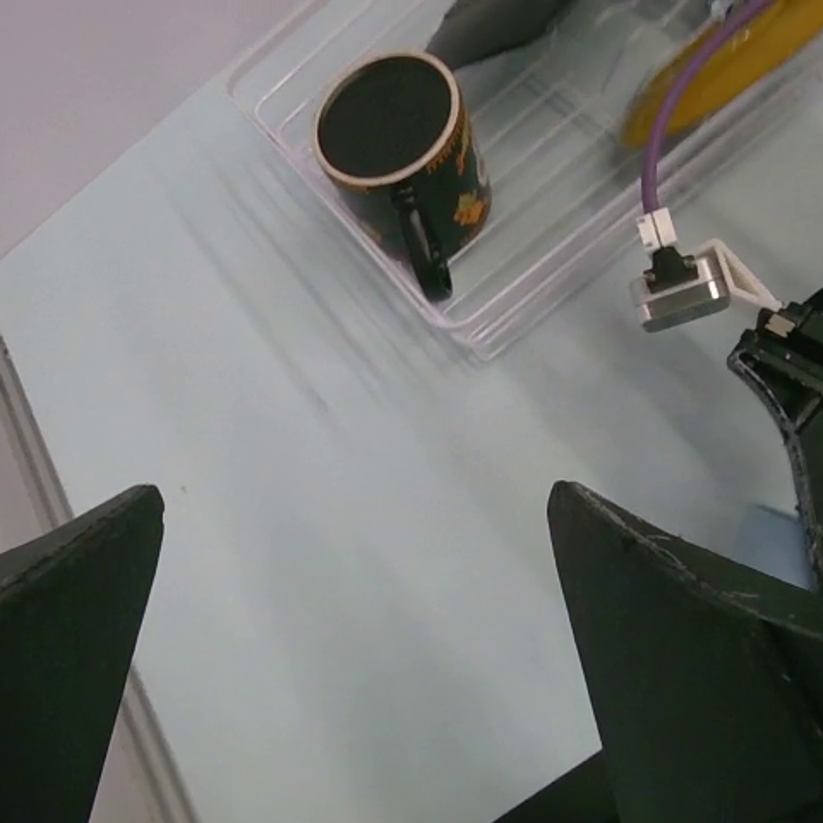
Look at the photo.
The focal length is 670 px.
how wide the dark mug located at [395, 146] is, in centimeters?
About 9.5 cm across.
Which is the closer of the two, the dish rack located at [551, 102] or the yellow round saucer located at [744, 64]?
The nearer one is the yellow round saucer.
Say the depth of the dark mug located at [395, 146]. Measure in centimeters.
Its depth is about 43.5 cm.
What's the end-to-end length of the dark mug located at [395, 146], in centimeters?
Maybe 14.8 cm.
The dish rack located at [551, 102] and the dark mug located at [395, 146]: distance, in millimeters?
About 192 mm, straight-line.
